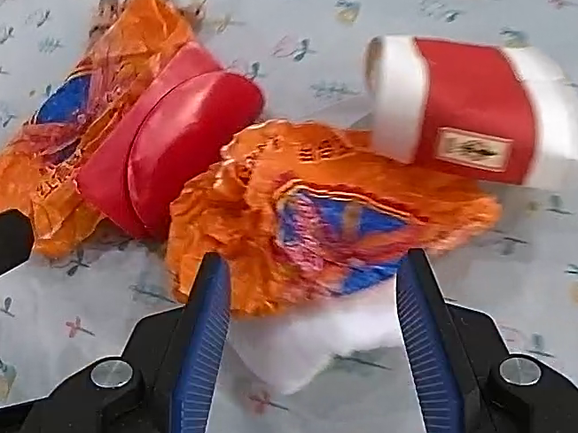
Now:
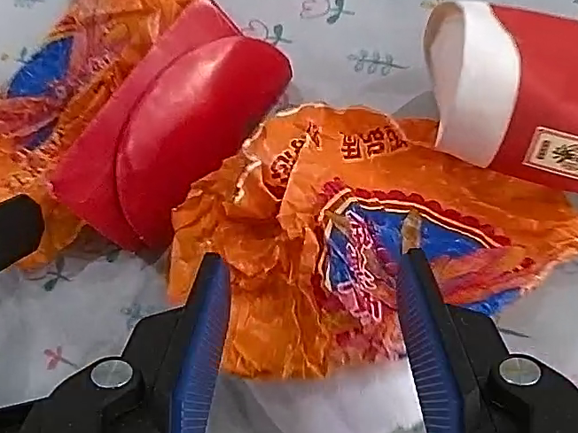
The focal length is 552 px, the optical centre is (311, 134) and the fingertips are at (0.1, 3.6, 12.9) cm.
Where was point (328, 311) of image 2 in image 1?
[280, 263]
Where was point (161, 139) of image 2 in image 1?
[162, 151]
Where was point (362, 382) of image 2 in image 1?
[307, 318]
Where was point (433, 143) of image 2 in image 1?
[371, 148]
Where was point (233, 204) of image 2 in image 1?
[212, 191]
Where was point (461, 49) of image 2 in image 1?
[382, 71]
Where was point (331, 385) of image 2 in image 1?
[285, 322]
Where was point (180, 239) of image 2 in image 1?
[175, 224]
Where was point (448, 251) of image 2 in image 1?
[381, 228]
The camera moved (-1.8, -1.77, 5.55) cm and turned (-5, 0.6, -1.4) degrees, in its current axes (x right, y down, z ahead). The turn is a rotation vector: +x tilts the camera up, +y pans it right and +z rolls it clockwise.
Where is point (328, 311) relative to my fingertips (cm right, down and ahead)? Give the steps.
In image 1: (280, 263)
Lens distortion: small
Without the rotation = (280, 263) rotated by (5, -0.6, 1.4) degrees = (272, 212)
Parallax in y = 212 - 311 = -99 px
Pixels from centre = 212 - 134 = 78 px
Depth = (focal length * move down - pixels from centre * move ahead) / parallax = (552 * (-1.77) - 78 * 5.55) / (-99) = (-977.04 - 432.9) / (-99) = -1409.94 / (-99) = 14.2 cm
Right of the camera: about 0.5 cm
Down from the camera: about 4.7 cm
Offset = (right, down, depth) - fingertips = (0.5, 4.7, 14.2) - (0.1, 3.6, 12.9) = (0.4, 1.1, 1.3) cm
Between the fingers? maybe
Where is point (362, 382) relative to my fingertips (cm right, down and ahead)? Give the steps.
In image 1: (307, 318)
Lens distortion: too large to triangulate
Depth by eye: about 13.7 cm
Right of the camera: about 1.4 cm
Down from the camera: about 6.7 cm
Offset = (right, down, depth) - fingertips = (1.4, 6.7, 13.7) - (0.1, 3.6, 12.9) = (1.3, 3.1, 0.8) cm
Between the fingers? no
